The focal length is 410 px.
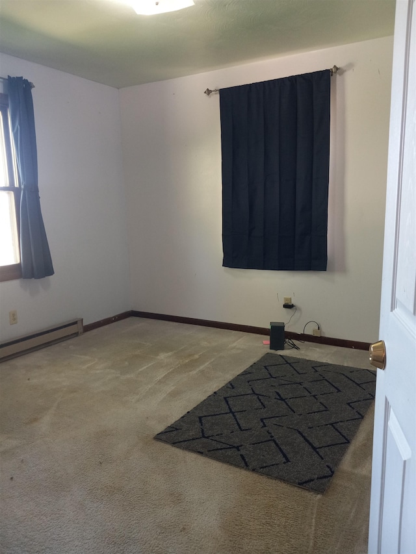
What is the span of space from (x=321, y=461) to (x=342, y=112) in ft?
8.97

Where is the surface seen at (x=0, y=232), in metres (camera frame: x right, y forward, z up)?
(-1.80, 3.58, 0.39)

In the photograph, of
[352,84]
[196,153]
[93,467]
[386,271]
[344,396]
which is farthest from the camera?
[196,153]

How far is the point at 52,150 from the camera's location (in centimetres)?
386

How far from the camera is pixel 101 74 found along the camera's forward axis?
4.00 metres

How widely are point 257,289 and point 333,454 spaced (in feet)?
6.88

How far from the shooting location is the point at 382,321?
3.39 feet

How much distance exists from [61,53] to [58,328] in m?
2.40

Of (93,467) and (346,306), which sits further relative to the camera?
(346,306)

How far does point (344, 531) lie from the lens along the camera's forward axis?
163cm

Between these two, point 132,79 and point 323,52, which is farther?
point 132,79

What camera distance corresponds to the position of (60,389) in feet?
9.63

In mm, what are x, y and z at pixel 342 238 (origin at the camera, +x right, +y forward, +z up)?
(1170, 3588, 333)

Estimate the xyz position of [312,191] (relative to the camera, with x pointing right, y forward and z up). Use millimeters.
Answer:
(909, 3580, 743)

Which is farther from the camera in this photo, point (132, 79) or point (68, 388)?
point (132, 79)

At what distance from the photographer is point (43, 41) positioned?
3.17m

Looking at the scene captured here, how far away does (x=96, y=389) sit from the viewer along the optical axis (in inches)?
115

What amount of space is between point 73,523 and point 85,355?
2000 mm

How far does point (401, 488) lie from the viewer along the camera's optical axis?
2.77ft

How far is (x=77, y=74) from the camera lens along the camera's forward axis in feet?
13.1

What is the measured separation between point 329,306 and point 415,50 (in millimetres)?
3096

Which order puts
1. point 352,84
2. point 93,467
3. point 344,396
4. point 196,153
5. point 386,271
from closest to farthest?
point 386,271 → point 93,467 → point 344,396 → point 352,84 → point 196,153

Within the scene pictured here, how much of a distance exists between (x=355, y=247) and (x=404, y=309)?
2.83 m
